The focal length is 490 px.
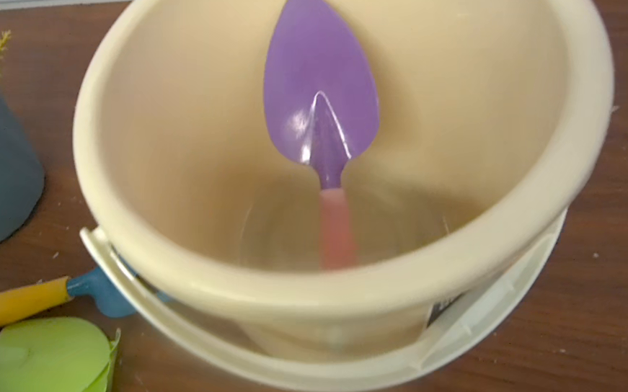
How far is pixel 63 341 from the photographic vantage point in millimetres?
347

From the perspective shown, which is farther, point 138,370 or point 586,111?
point 138,370

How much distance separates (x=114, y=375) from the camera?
0.339 meters

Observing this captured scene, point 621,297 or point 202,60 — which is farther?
point 621,297

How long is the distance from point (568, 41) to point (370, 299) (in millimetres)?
118

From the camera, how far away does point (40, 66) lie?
0.549 metres

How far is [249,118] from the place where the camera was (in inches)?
12.75

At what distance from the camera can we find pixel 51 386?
0.321 m

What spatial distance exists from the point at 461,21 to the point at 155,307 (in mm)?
193

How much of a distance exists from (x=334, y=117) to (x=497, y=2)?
102mm

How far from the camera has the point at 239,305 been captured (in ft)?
0.531

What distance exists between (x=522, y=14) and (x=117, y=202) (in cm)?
18.6

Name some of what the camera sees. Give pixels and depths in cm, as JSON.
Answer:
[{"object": "purple trowel", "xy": [320, 85], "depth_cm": 29.2}, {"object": "cream bucket", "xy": [336, 298], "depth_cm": 15.8}]

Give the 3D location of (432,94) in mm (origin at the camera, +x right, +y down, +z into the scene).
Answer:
(65, -56, 294)

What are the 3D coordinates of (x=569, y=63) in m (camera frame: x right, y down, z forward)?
(0.089, -0.046, 0.192)

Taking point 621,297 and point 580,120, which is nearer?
point 580,120

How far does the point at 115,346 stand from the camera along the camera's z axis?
1.131 ft

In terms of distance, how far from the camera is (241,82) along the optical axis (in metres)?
0.307
